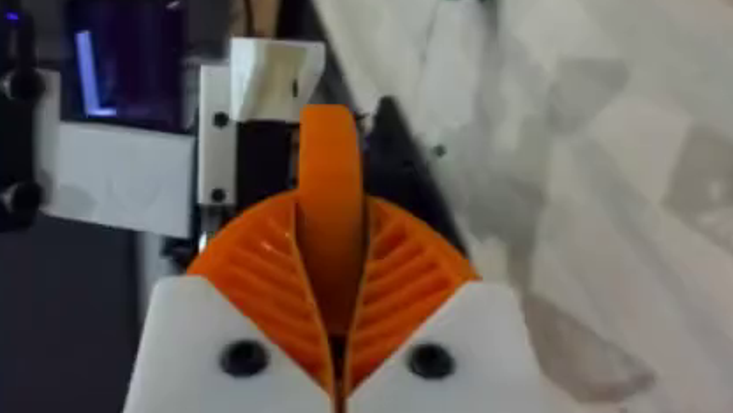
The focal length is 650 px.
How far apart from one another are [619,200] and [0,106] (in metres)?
0.331

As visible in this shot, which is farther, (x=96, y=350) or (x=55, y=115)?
(x=96, y=350)

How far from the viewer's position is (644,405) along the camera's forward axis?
0.317m

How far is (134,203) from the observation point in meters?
0.356

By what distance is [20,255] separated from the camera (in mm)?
2185

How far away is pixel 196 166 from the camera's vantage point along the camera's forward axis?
340 millimetres

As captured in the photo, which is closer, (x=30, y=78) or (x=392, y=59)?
(x=30, y=78)

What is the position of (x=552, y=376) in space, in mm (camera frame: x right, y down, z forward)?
(107, 99, 386)

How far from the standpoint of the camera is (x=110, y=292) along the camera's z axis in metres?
2.224

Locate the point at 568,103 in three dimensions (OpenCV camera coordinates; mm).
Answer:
(110, -57, 361)

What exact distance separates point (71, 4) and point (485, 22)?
1.845 m

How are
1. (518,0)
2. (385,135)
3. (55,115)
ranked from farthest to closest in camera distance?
(385,135)
(518,0)
(55,115)

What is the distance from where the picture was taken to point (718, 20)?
0.886 ft

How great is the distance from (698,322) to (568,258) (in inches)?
3.49

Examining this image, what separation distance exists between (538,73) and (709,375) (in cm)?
18.6

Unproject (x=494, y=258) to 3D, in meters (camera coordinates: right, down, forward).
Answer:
(0.085, 0.035, 0.441)

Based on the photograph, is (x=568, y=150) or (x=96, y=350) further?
(x=96, y=350)

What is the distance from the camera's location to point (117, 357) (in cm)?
215.9

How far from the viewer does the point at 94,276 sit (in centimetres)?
222.1

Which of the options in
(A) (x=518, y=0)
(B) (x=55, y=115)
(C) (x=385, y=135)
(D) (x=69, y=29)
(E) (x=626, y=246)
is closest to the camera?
(E) (x=626, y=246)

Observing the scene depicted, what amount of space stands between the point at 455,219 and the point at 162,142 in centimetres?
23.4

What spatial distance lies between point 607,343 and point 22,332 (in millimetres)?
2166

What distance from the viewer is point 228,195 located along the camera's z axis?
0.331 metres
